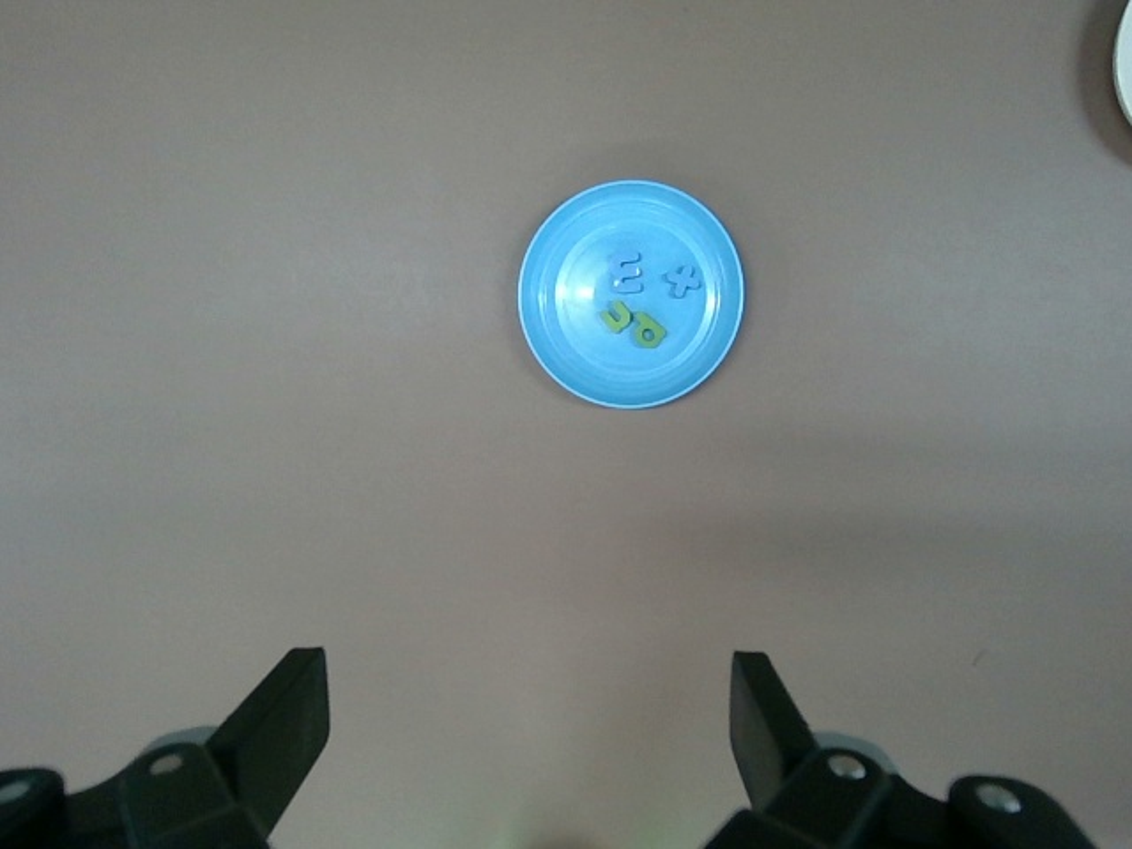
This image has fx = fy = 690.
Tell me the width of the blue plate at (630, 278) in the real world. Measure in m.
0.199 m
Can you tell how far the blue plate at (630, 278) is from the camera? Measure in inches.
24.5 in
